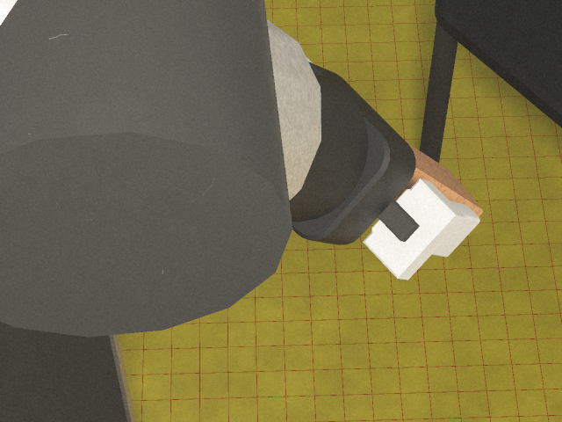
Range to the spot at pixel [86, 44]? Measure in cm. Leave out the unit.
35.2

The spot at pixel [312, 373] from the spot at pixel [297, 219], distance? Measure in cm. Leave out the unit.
134.5

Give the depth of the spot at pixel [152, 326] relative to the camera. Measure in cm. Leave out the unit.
41.6

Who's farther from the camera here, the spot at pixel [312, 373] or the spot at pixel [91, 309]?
spot at pixel [312, 373]

